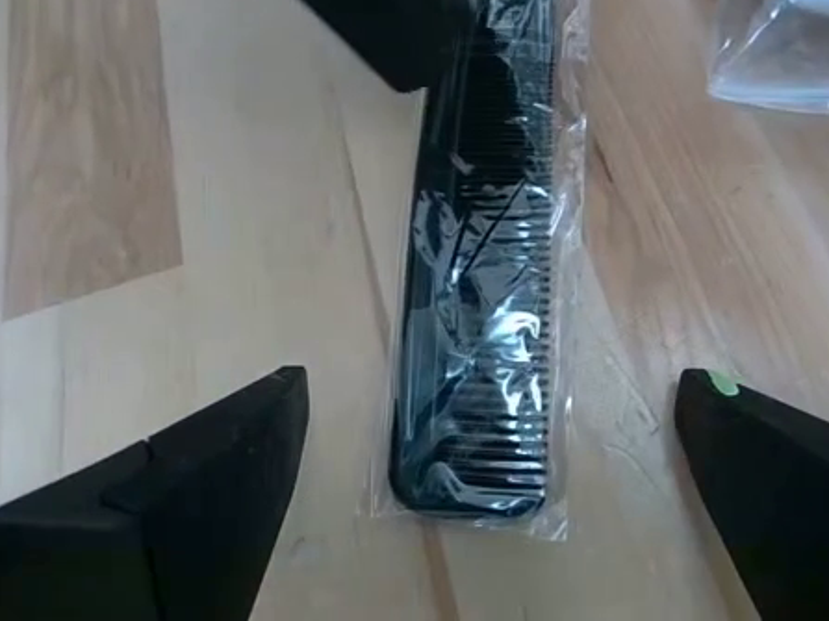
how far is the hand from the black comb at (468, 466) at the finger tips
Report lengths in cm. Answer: 1.5
